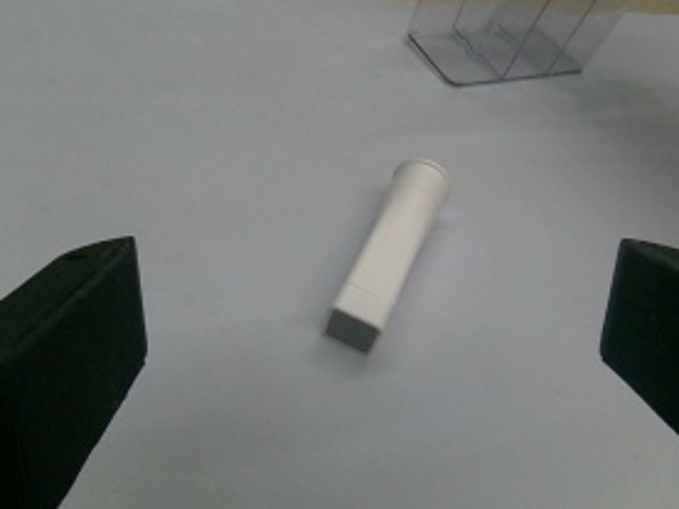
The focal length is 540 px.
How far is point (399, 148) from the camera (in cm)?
27.9
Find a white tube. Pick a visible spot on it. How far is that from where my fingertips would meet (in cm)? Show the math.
Where the fingertips would meet: at (385, 294), depth ~ 11.4 cm
White tube: at (416, 193), depth ~ 22.2 cm
Ahead = object depth - fingertip depth = 22.2 - 11.4 = 10.8 cm
Right of the fingertips ~ 2.2 cm
Down from the fingertips ~ -3.5 cm
Straight-line distance = sqrt(ahead**2 + right**2 + down**2) = sqrt(10.8**2 + 2.2**2 + (-3.5)**2) = 11.6 cm
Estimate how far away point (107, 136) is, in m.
0.240
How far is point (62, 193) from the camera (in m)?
0.213
